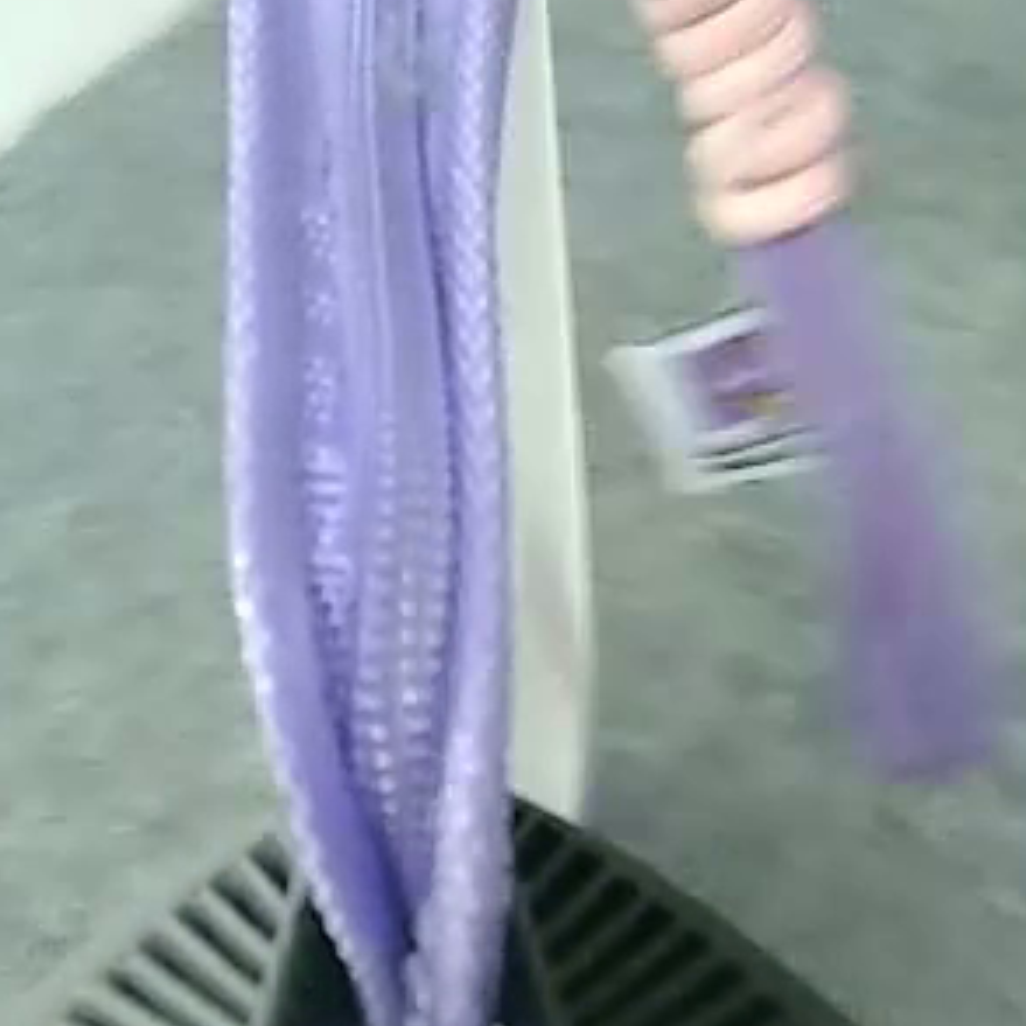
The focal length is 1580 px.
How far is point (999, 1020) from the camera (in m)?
0.267
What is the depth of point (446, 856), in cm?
10.8
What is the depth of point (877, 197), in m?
0.405
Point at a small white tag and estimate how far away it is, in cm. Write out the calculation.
Pixel: (705, 386)
Edges: (648, 434), (781, 382)
Apparent size = sqrt((781 - 648)^2 + (434 - 382)^2) = 143 px
Actual size ≈ 3.4 cm
Depth = focal length * actual size / apparent size = 1580 * 3.4 / 143 = 37.6 cm
